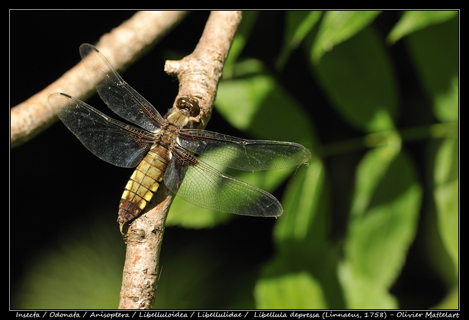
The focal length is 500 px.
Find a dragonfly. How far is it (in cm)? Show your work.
Position in the image: (169, 147)
Edges: (50, 96), (283, 209)
Span in the image = √((283 − 50)² + (209 − 96)²) = 259 px
Actual span ≈ 7.5 cm
Distance = focal length × actual span / span in the image = 500 × 7.5 / 259 = 14.5 cm
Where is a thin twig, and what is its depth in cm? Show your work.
Position in the image: (153, 219)
Edges: (126, 307), (221, 11)
Span in the image = √((221 − 126)² + (307 − 11)²) = 311 px
Actual span ≈ 8.2 cm
Distance = focal length × actual span / span in the image = 500 × 8.2 / 311 = 13.2 cm
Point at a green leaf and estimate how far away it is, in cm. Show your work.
Position in the image: (380, 224)
Edges: (361, 308), (395, 145)
Span in the image = √((395 − 361)² + (308 − 145)²) = 167 px
Actual span ≈ 5.7 cm
Distance = focal length × actual span / span in the image = 500 × 5.7 / 167 = 17.1 cm
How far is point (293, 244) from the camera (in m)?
0.175
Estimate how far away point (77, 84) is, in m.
0.161
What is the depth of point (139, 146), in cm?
14.9
